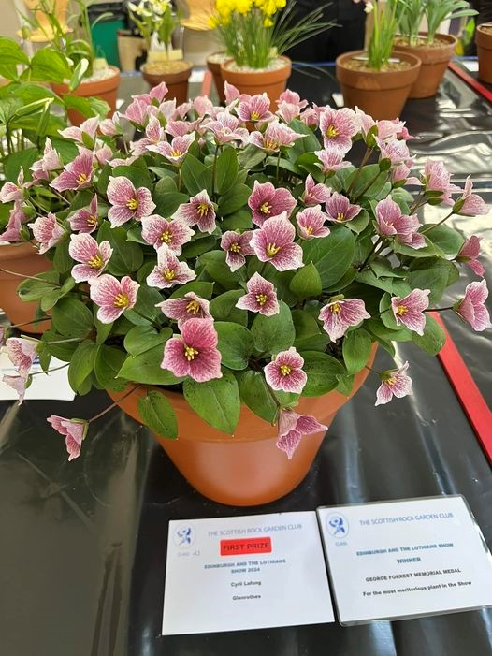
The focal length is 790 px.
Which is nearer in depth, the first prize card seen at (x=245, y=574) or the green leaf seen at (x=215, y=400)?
That's the green leaf.
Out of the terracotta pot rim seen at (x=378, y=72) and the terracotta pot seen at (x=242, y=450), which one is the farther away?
The terracotta pot rim, it's more distant.
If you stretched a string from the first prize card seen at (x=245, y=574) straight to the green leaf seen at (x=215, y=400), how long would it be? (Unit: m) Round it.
Straight line: 0.22 meters.
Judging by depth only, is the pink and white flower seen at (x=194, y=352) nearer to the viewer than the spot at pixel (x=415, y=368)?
Yes.
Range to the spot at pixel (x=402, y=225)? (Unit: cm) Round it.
66 centimeters or so.
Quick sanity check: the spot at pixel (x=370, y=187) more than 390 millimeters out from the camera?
Yes.
